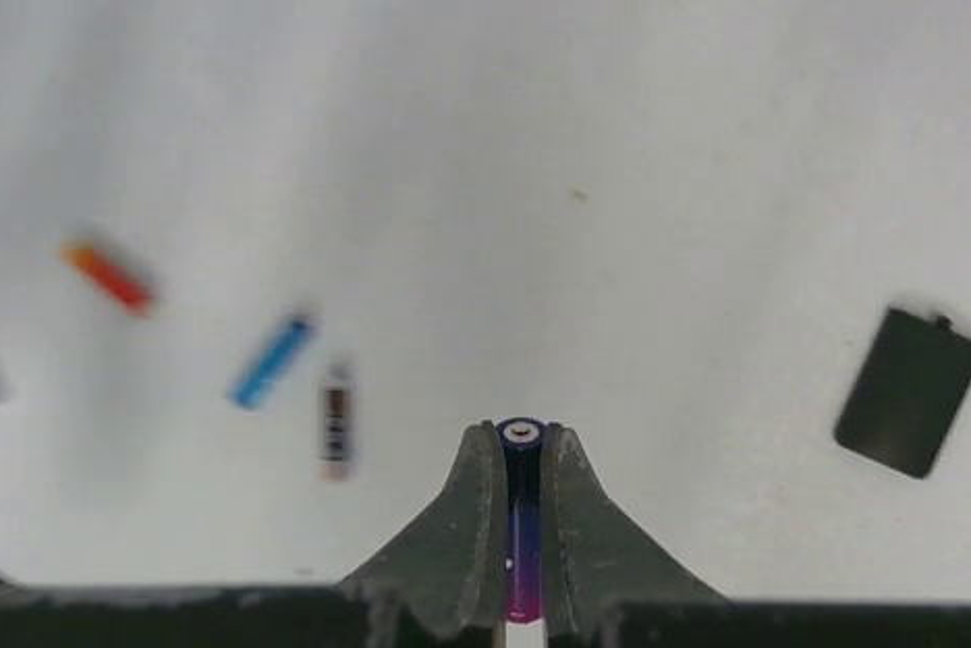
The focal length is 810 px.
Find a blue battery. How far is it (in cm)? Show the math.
Location: (279, 354)
Edge pixels: (238, 405), (306, 318)
Apparent size = sqrt((306 - 238)^2 + (405 - 318)^2) = 110 px
True size: about 4.6 cm
Depth = focal length * true size / apparent size = 810 * 4.6 / 110 = 33.9 cm
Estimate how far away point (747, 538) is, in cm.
31.7
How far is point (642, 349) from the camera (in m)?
0.33
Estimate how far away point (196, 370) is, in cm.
34.8
